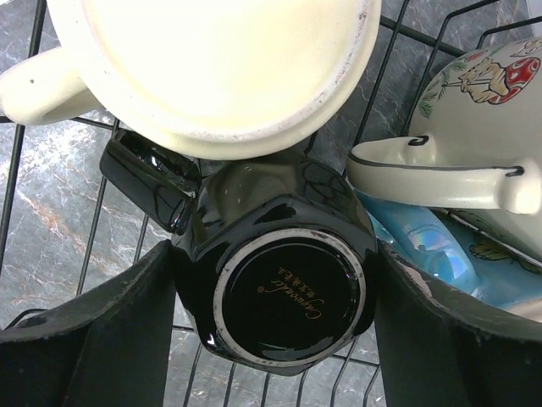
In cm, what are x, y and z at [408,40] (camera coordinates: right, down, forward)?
(8.6, -10.2, 22.4)

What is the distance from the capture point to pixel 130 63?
11.0 centimetres

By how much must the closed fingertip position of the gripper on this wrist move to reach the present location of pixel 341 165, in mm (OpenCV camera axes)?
(45, -44, 92)

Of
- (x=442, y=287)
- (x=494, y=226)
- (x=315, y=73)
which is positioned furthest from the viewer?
(x=494, y=226)

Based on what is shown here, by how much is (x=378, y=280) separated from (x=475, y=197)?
0.049 meters

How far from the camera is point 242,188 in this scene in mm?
119

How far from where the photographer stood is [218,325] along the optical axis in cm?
11.2

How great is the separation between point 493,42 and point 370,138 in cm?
9.9

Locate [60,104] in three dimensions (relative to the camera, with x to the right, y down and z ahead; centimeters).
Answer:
(-6.7, -3.2, 11.8)

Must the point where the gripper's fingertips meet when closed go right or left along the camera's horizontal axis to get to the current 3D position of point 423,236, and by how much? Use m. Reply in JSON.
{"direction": "right", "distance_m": 0.058}

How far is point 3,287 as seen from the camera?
23.5 cm

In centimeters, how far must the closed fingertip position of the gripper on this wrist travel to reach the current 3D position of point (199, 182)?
4.1

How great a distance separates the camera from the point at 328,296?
11.4 centimetres

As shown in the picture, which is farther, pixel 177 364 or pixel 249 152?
pixel 177 364

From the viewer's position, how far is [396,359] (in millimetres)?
107

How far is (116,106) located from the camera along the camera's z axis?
112mm

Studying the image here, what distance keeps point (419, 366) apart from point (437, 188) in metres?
0.071

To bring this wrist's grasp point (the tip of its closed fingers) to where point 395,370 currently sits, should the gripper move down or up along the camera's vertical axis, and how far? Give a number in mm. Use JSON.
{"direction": "down", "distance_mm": 31}

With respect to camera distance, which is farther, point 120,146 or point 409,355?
point 120,146

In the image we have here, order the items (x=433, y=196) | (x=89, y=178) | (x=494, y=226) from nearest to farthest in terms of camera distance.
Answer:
(x=433, y=196), (x=494, y=226), (x=89, y=178)

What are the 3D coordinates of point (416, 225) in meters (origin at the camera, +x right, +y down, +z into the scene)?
(0.058, 0.009, 0.144)

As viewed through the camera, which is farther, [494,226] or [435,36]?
[435,36]

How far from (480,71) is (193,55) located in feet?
0.446

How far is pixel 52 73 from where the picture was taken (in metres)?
0.112

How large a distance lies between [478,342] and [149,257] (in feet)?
0.322

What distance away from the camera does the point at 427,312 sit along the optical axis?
0.084 meters
